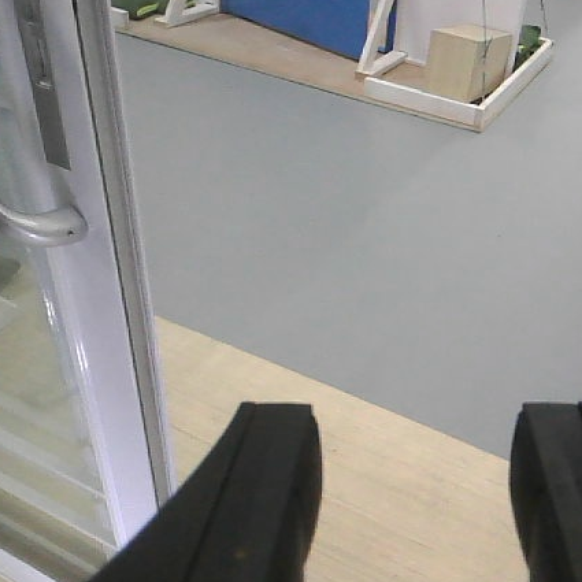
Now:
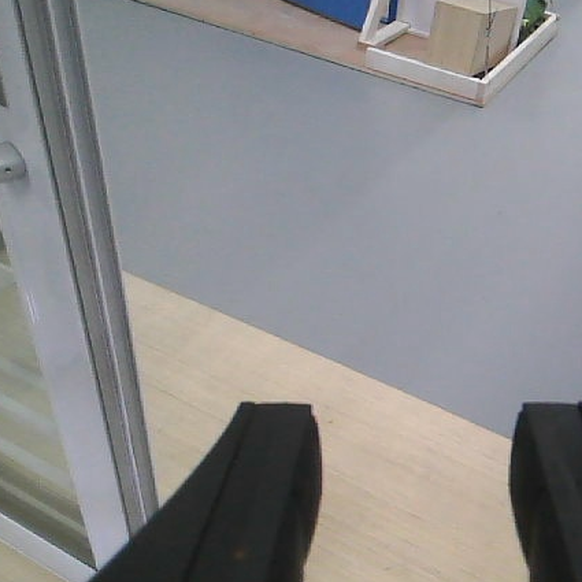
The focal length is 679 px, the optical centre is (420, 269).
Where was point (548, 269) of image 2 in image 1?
[550, 291]
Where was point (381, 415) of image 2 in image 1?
[386, 443]
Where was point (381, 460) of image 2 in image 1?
[387, 489]
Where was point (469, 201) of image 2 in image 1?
[469, 226]
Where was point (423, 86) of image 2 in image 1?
[422, 114]
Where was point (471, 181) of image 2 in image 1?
[471, 206]
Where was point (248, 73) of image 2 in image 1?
[248, 105]
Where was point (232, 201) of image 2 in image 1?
[233, 232]
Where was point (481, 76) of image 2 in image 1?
[478, 102]
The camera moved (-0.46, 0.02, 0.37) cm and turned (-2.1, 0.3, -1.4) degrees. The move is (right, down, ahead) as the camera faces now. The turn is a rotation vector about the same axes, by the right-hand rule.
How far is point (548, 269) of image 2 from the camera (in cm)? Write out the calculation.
Same point in image 1: (550, 291)
Lens distortion: small
Without the rotation = (550, 291) rotated by (2.1, -0.3, 1.4) degrees = (546, 269)
Parallax in x = 546 − 548 = -2 px, too small to triangulate
Depth by eye ≈ 200.0 cm
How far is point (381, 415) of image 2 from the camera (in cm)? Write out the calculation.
Same point in image 1: (386, 443)
Lens distortion: small
Without the rotation = (386, 443) rotated by (2.1, -0.3, 1.4) degrees = (379, 416)
Parallax in x = 379 − 381 = -2 px, too small to triangulate
Depth by eye ≈ 142.7 cm
